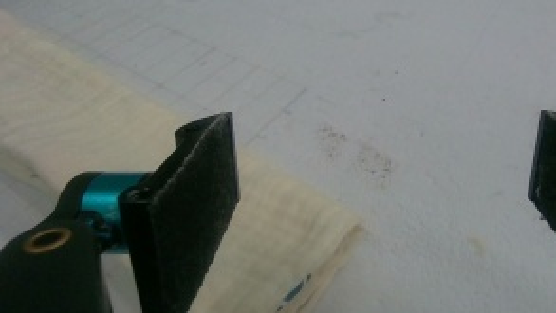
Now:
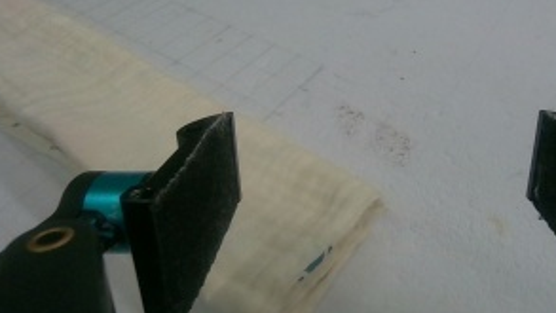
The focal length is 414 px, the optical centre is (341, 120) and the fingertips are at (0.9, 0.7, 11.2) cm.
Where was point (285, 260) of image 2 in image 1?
[265, 289]
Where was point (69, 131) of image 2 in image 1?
[50, 160]
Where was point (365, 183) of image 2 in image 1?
[345, 207]
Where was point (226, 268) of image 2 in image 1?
[207, 297]
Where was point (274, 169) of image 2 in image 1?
[255, 195]
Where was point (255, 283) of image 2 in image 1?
out of view
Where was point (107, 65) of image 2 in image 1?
[90, 91]
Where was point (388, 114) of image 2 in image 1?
[370, 136]
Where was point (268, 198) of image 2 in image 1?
[249, 224]
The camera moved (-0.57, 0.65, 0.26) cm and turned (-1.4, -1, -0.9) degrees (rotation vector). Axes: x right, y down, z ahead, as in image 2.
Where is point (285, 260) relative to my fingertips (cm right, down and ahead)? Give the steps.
In image 1: (265, 289)
Lens distortion: small
With the camera's turn undone = (265, 289) rotated by (1.4, 1, 0.9) degrees = (271, 276)
Shift in y = 276 - 260 = 16 px
Pixels from centre = 276 - 120 = 156 px
Depth = (focal length * move down - pixels from centre * move ahead) / shift = (414 * 0.65 - 156 * 0.26) / 16 = (269.1 - 40.56) / 16 = 228.54 / 16 = 14.3 cm
Right of the camera = (x - centre x) * depth / focal length = (285 - 341) * 14.3 / 414 = -1.9 cm
Down from the camera = (y - centre y) * depth / focal length = (260 - 120) * 14.3 / 414 = 4.8 cm
From the fingertips = (right, down, depth) - fingertips = (-1.9, 4.8, 14.3) - (0.9, 0.7, 11.2) = (-2.8, 4.1, 3.1) cm
Between the fingers? no
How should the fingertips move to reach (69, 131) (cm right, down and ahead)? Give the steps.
In image 1: (50, 160)
Lens distortion: small
With the camera's turn undone = (50, 160) rotated by (1.4, 1, 0.9) degrees = (61, 145)
Shift in y = 145 - 131 = 14 px
Pixels from centre = 145 - 120 = 25 px
Depth = (focal length * move down - pixels from centre * move ahead) / shift = (414 * 0.65 - 25 * 0.26) / 14 = (269.1 - 6.5) / 14 = 262.6 / 14 = 18.8 cm
Right of the camera = (x - centre x) * depth / focal length = (69 - 341) * 18.8 / 414 = -12.4 cm
Down from the camera = (y - centre y) * depth / focal length = (131 - 120) * 18.8 / 414 = 0.5 cm
From the fingertips = (right, down, depth) - fingertips = (-12.4, 0.5, 18.8) - (0.9, 0.7, 11.2) = (-13.3, -0.2, 7.6) cm
Between the fingers? no
